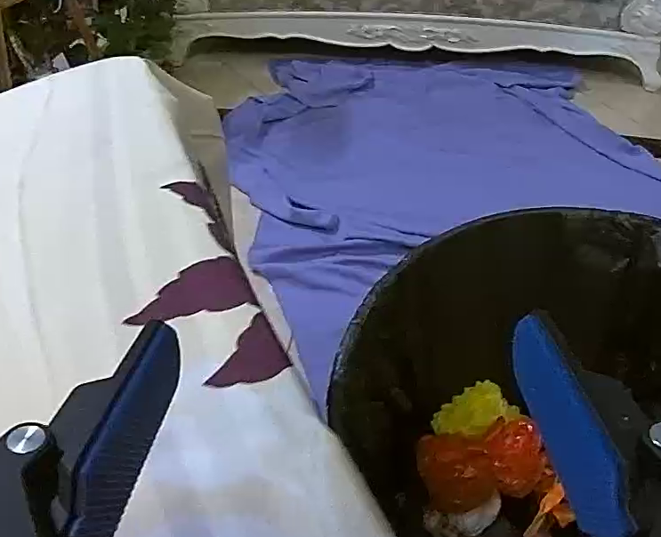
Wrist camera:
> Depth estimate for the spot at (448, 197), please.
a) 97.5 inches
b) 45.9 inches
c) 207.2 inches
b) 45.9 inches
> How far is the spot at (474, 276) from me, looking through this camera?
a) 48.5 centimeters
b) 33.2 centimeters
b) 33.2 centimeters
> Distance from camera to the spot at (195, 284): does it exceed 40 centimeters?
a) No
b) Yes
a) No
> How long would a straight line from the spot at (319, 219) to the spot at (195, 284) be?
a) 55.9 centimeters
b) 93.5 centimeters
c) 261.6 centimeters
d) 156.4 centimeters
b) 93.5 centimeters
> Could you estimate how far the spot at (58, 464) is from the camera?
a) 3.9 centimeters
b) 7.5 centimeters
b) 7.5 centimeters
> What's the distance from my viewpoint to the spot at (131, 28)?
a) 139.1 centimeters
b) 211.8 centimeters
a) 139.1 centimeters
